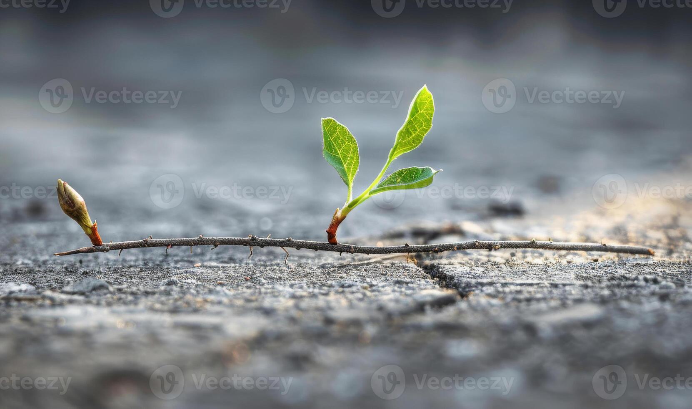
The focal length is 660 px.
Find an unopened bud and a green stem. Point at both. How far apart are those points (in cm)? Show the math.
Unopened bud: pixel (77, 210), depth ≈ 17.5 cm
Green stem: pixel (367, 191), depth ≈ 17.8 cm
Offset in the image plane ≈ 7.7 cm
Depth offset = 17.8 - 17.5 = 0.3 cm
Straight-line distance = √(offset in the image plane² + depth offset²) = √(7.7² + 0.3²) = 7.7 cm
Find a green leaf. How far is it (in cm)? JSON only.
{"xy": [414, 124], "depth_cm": 17.6}
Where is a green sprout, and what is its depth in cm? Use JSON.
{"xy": [402, 145], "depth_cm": 18.0}
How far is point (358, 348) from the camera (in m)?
0.133
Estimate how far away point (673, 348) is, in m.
0.129
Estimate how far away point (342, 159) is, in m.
0.181
